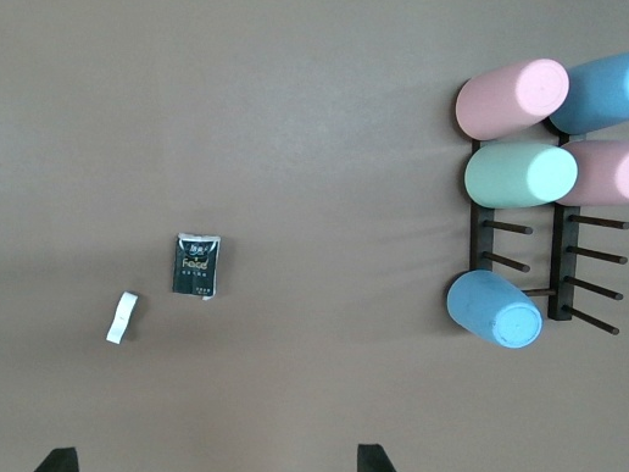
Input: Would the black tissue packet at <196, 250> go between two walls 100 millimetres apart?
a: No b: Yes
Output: b
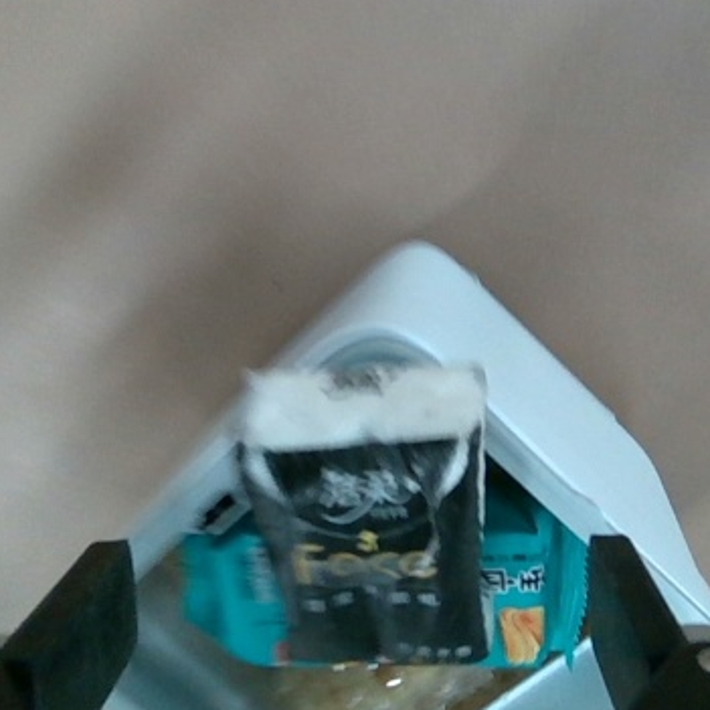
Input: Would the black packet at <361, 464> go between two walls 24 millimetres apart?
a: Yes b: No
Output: b
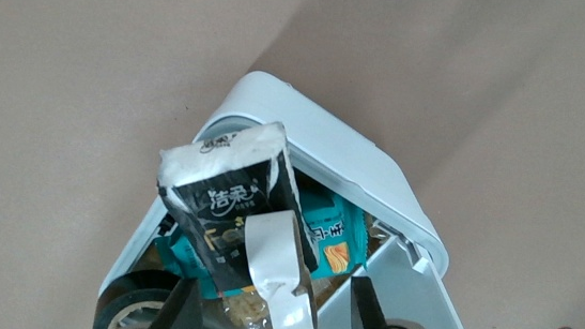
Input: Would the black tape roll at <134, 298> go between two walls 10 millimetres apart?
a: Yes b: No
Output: b
